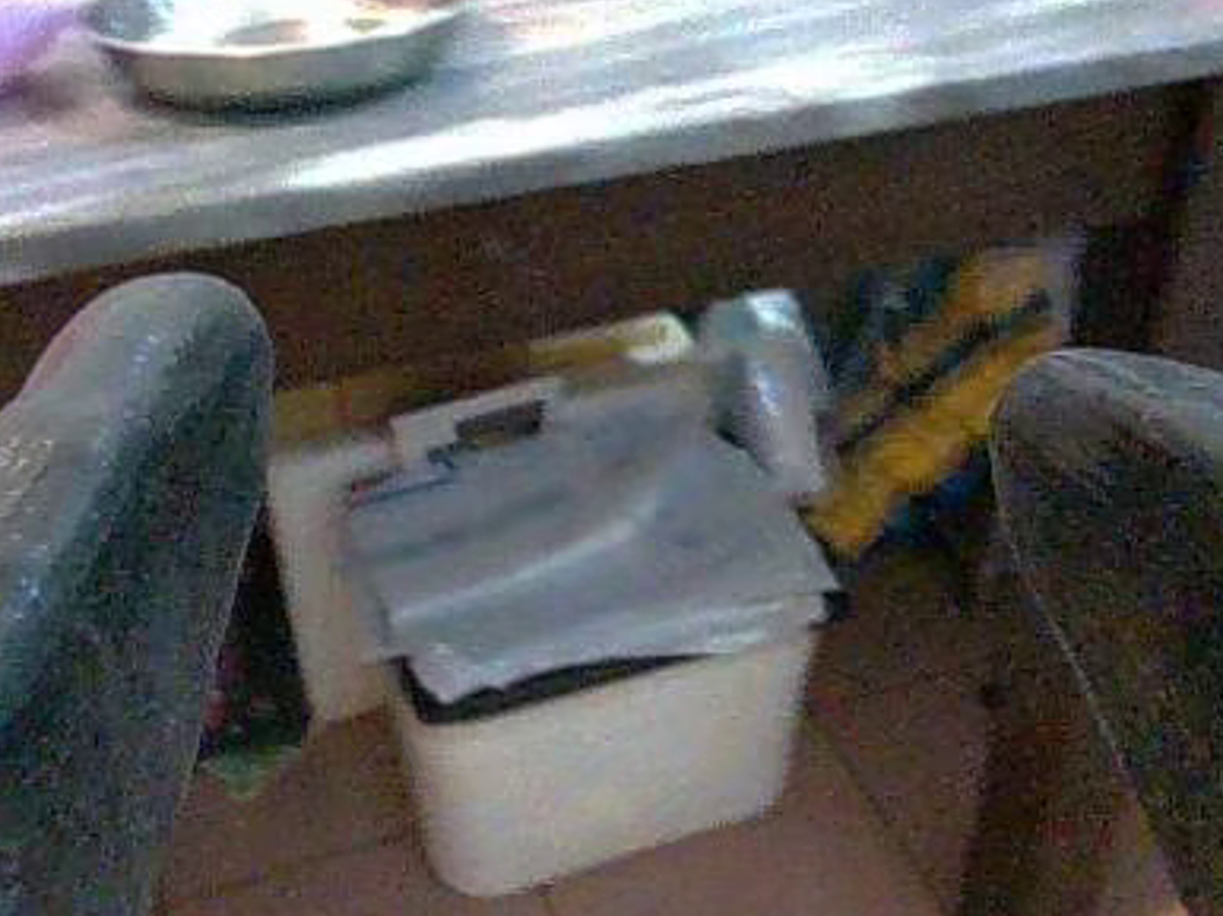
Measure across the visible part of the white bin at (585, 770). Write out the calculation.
Actual size ≈ 29.7 cm
Endpoints: (417, 790), (791, 747)
Apparent size = √((791 − 417)² + (790 − 747)²) = 376 px
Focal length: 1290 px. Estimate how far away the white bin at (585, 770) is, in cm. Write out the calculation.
Distance = focal length × actual size / apparent size = 1290 × 29.7 / 376 = 101.9 cm
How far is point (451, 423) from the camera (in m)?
0.994
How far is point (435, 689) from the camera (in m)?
0.849
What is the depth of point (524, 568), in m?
0.912
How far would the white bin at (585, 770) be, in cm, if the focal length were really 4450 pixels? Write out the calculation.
Distance = focal length × actual size / apparent size = 4450 × 29.7 / 376 = 351.5 cm
